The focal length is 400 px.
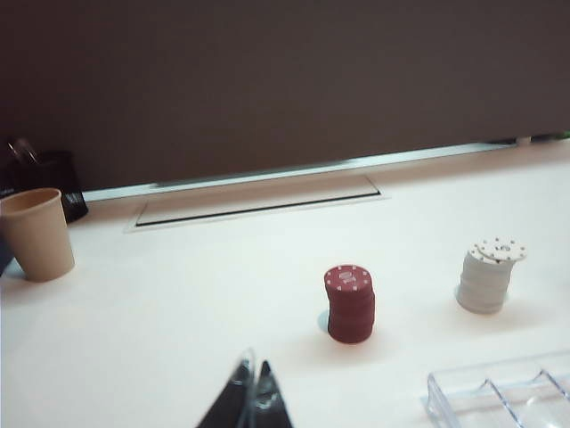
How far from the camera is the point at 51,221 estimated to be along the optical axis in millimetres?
463

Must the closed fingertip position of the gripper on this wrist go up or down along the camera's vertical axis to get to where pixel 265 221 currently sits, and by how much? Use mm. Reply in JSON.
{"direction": "up", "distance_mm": 29}

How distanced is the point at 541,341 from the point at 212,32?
1.850 feet

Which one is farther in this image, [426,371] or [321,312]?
[321,312]

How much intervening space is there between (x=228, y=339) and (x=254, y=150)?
40.1 cm

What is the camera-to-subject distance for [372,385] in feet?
0.970

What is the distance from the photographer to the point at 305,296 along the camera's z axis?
0.402m

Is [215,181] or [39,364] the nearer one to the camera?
[39,364]

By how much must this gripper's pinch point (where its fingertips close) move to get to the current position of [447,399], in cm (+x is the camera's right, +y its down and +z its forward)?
(11.6, 8.9, 18.4)

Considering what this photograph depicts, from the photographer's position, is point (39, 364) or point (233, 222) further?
point (233, 222)

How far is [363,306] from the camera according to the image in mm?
322

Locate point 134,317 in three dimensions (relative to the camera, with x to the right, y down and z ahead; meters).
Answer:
(-0.155, 0.101, 0.398)

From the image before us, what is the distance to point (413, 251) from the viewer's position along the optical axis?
1.515 ft

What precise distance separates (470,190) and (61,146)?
2.089 ft

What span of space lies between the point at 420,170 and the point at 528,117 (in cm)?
22.9

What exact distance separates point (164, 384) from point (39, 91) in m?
0.513

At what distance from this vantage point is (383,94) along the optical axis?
678 millimetres

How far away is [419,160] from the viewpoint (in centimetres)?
74.8

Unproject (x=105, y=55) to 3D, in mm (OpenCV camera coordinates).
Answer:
(-275, -234, 598)

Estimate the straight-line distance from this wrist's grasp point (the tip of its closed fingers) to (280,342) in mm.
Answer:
261

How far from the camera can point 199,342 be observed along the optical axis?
35.6cm

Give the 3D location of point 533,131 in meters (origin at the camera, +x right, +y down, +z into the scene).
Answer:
(0.441, -0.153, 0.745)

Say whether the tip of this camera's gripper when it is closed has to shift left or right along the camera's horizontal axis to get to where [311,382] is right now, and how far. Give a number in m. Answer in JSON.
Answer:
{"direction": "right", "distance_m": 0.023}

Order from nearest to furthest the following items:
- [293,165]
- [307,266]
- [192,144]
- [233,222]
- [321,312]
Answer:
[321,312]
[307,266]
[233,222]
[192,144]
[293,165]

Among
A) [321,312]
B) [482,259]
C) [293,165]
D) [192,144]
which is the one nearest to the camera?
[482,259]

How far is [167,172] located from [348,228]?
1.117 feet

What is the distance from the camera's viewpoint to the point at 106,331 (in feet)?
1.259
